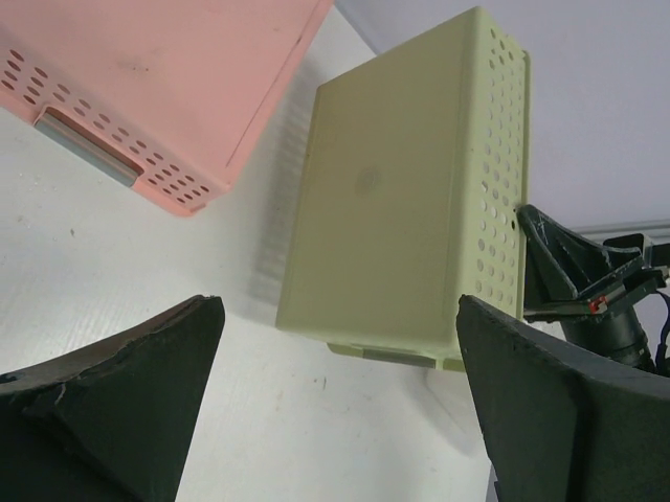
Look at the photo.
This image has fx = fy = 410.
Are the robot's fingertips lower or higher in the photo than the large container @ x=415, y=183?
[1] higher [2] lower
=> [2]
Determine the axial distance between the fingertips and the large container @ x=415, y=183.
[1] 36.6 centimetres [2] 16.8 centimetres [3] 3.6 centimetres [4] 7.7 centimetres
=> [2]
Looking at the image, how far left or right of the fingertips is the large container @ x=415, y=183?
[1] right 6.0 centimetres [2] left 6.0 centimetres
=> [1]
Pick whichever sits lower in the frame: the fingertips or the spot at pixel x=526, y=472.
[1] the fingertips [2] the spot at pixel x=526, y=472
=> [2]
